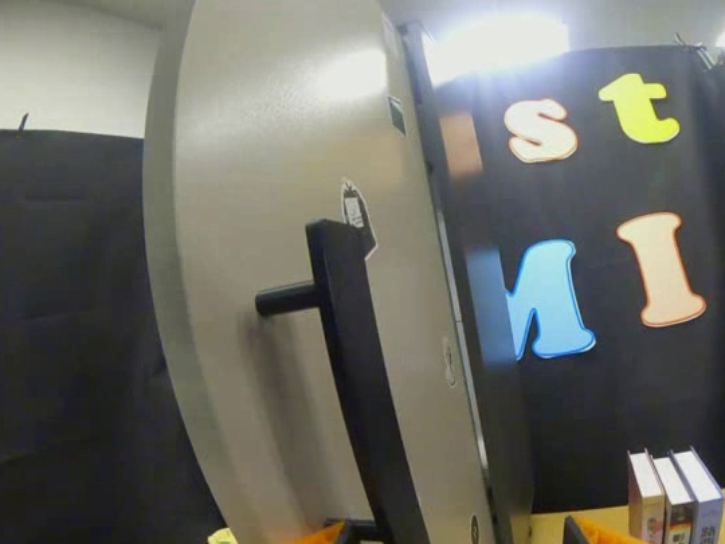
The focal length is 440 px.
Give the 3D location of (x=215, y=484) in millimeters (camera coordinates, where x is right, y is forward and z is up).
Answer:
(-50, 118, -72)

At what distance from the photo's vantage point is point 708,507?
0.302 meters

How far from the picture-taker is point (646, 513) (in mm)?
372

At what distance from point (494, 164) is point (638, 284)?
1.632ft

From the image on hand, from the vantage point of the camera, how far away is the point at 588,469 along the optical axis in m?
0.841

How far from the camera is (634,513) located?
0.433 meters

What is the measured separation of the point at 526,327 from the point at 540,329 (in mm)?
33

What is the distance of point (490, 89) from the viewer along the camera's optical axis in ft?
3.635

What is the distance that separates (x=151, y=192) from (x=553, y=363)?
98.6 centimetres

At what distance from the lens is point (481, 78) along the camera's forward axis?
3.702 ft

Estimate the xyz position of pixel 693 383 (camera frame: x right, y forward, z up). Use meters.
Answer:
(0.737, 0.756, -0.269)

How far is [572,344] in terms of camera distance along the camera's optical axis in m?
0.914

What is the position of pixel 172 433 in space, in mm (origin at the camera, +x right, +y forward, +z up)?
(-584, 1131, -498)

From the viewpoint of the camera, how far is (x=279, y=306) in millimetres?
147

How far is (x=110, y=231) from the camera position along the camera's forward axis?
3.956 ft

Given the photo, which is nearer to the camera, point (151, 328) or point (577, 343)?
point (577, 343)

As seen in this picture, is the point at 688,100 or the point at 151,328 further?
the point at 151,328

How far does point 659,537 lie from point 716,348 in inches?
24.11

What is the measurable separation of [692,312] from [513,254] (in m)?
0.458

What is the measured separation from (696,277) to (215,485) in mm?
1044
